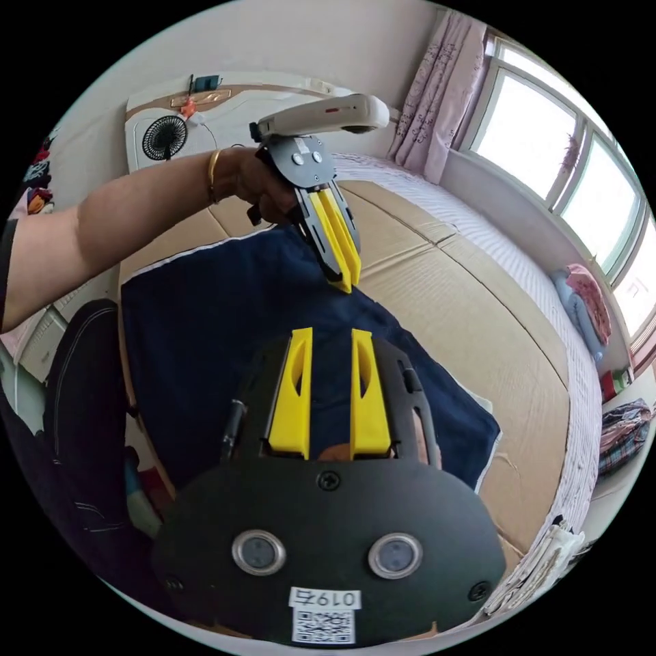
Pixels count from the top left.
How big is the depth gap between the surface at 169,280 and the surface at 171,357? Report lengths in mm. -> 73
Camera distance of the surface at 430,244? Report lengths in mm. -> 629
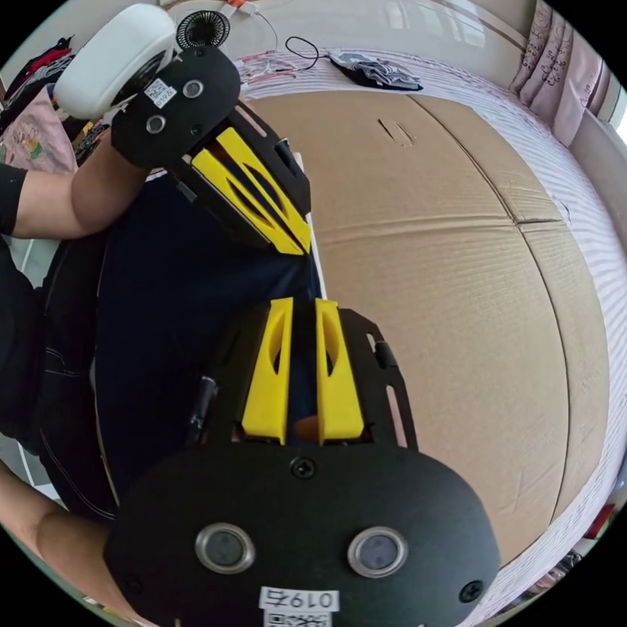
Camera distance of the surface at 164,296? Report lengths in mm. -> 289
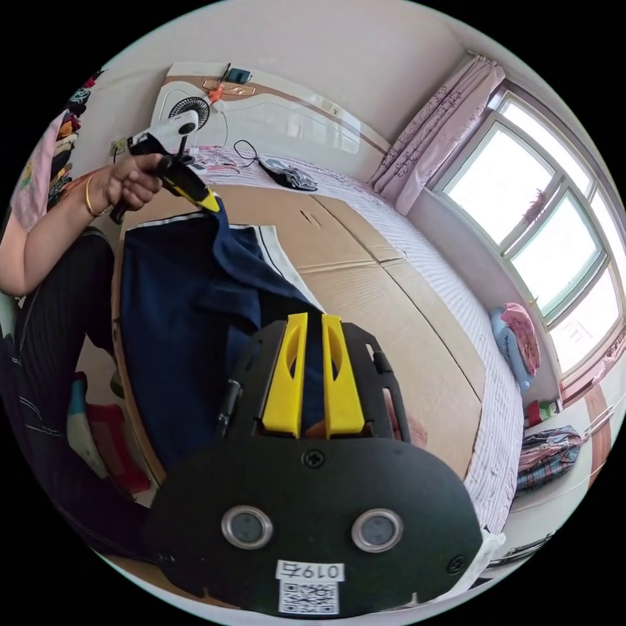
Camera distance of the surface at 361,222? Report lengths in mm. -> 1078
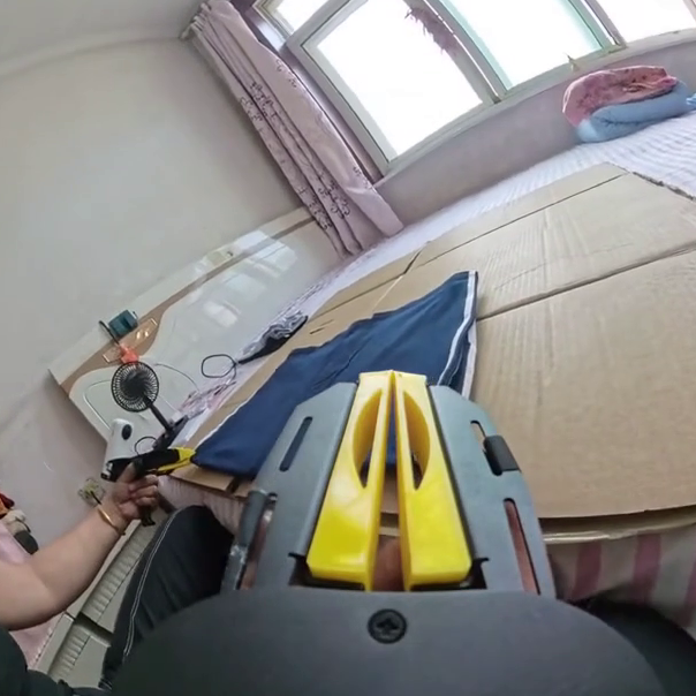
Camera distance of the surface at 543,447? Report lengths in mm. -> 223
